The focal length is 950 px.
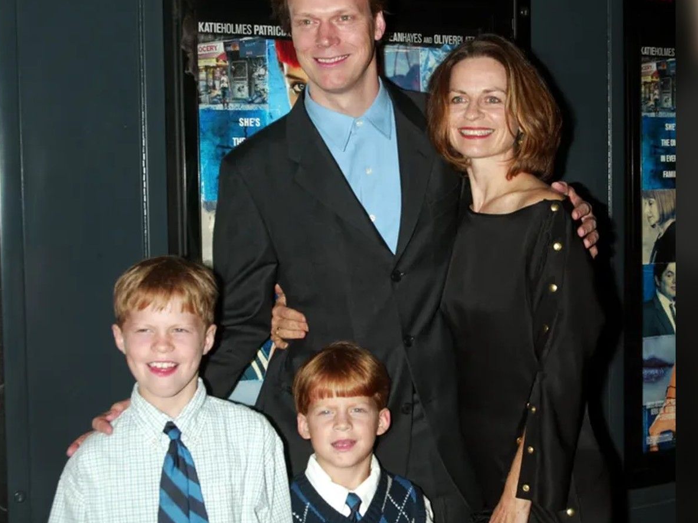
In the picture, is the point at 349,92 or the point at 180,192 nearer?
the point at 349,92

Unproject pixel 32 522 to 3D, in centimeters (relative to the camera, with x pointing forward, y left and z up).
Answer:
(265, 89, -73)

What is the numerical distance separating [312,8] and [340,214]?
1.65 ft

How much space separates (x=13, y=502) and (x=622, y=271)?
2.19m

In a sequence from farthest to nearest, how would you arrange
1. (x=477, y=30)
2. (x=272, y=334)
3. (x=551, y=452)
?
(x=477, y=30), (x=272, y=334), (x=551, y=452)

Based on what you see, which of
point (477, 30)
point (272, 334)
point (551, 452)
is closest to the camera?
point (551, 452)

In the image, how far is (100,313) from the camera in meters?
2.70

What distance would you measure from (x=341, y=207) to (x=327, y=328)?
11.7 inches

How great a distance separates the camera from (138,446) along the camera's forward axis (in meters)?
1.94

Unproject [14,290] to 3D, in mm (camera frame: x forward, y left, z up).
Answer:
(2597, 923, -80)

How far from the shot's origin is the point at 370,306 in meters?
2.26

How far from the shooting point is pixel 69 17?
2.63 meters

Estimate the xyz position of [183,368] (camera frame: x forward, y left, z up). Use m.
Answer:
(1.97, 0.34, -0.22)

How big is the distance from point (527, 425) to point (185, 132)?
132cm

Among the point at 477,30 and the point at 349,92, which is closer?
the point at 349,92

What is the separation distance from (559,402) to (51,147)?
153cm

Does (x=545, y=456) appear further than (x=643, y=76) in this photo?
No

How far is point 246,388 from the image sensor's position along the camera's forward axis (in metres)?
2.91

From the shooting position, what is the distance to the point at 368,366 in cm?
213

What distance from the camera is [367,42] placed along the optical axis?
7.58 ft

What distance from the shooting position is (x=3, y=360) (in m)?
2.61

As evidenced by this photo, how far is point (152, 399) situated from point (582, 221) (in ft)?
3.32

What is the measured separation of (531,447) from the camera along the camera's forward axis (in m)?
2.05
